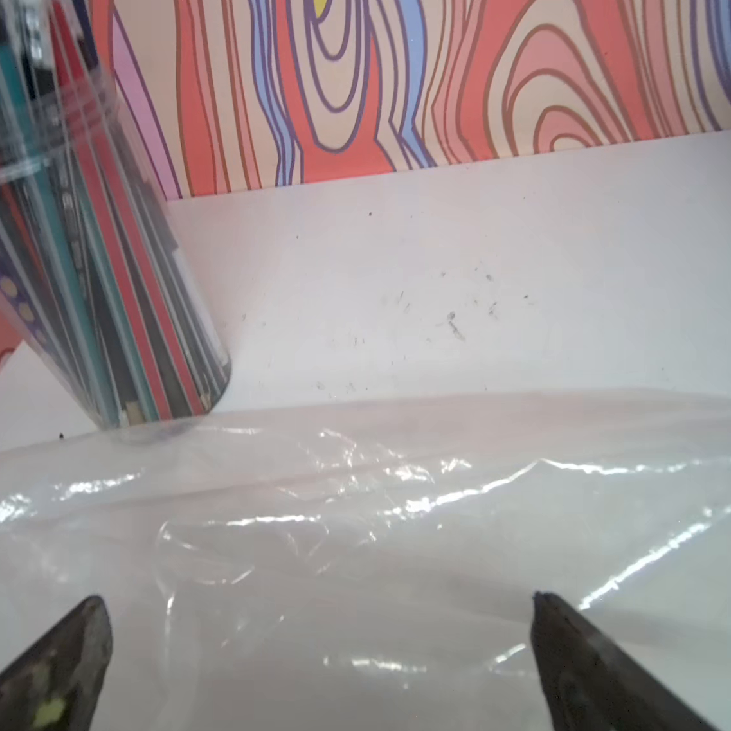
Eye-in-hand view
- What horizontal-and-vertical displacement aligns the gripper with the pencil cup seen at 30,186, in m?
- 0.096 meters to the left, 0.077 meters up
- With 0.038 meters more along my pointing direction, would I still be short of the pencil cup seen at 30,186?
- Yes
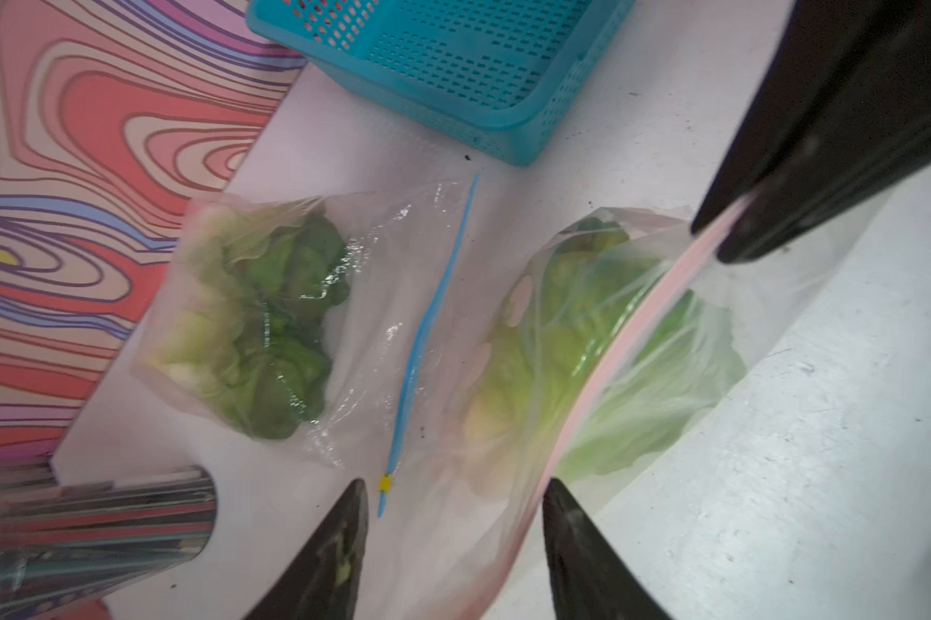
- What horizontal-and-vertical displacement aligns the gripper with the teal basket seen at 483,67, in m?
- 0.033 meters to the right, 0.131 meters up
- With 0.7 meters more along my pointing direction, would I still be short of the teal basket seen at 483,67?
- No
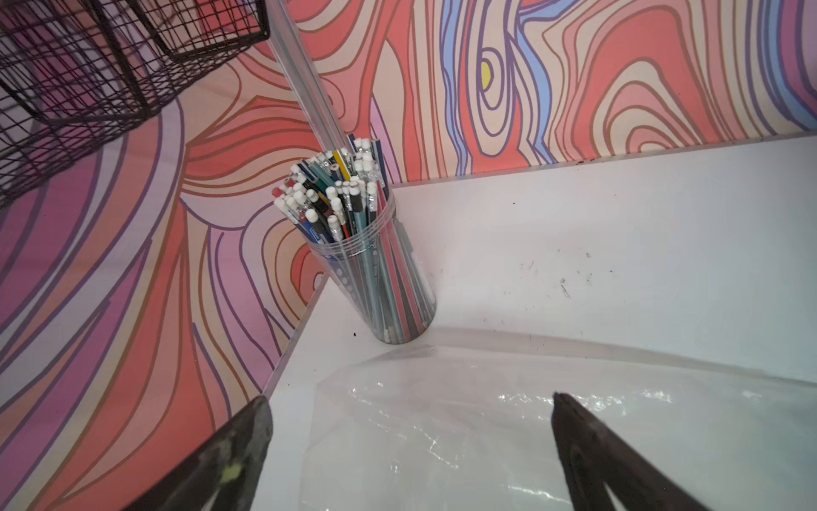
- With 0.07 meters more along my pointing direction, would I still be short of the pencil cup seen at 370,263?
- Yes
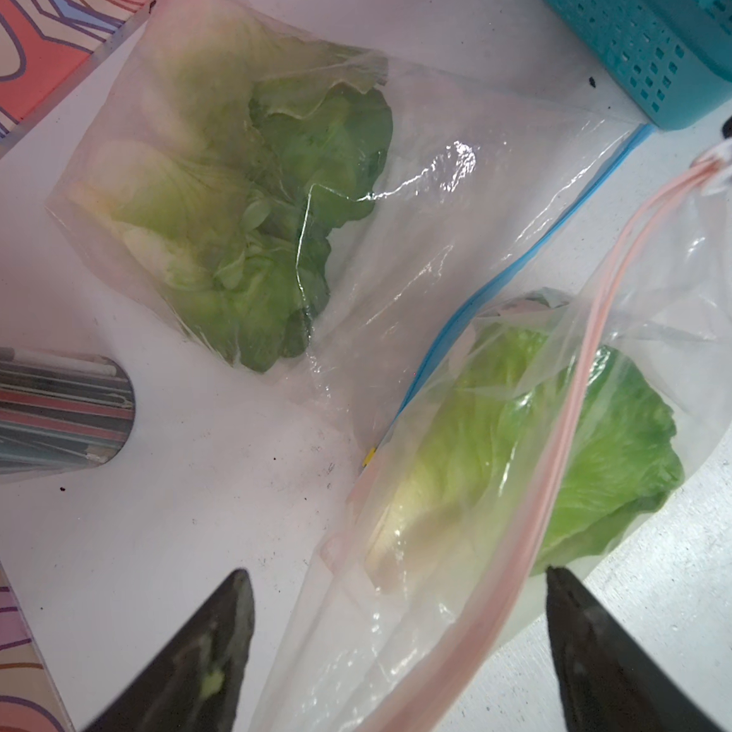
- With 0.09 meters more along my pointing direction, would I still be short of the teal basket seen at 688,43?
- Yes
